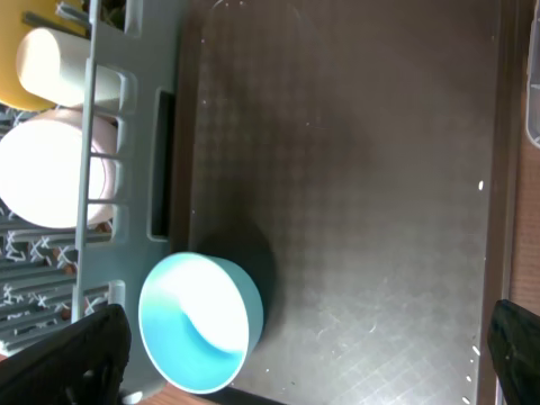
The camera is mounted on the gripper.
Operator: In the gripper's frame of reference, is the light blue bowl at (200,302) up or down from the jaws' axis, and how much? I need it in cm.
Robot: Down 17.2 cm
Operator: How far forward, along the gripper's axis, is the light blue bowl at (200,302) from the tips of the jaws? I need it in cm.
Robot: Roughly 21.7 cm
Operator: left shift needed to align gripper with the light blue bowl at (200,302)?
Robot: Yes
